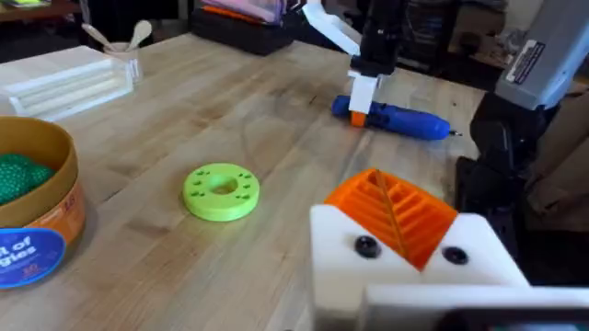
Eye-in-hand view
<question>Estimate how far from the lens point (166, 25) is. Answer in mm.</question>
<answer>1804</answer>
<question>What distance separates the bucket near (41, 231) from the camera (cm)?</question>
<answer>27.1</answer>
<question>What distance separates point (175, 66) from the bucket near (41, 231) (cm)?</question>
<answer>51.8</answer>
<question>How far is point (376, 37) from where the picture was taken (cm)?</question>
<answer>50.4</answer>
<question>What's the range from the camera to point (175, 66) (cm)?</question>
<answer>71.2</answer>
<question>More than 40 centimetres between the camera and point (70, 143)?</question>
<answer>no</answer>
